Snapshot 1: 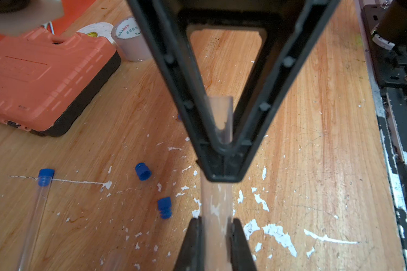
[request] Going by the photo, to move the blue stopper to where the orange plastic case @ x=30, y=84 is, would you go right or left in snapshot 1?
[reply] left
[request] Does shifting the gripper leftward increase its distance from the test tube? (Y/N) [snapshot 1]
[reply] N
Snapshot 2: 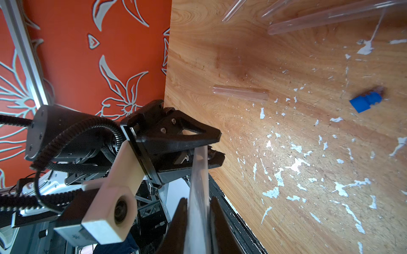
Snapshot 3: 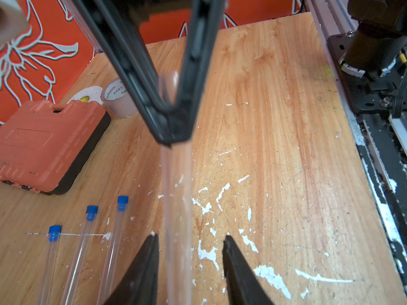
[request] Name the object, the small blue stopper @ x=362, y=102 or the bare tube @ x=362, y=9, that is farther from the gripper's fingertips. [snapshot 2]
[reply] the bare tube
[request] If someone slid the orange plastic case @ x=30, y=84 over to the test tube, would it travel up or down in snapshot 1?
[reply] down
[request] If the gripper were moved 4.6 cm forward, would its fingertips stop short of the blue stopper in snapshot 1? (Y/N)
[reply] Y
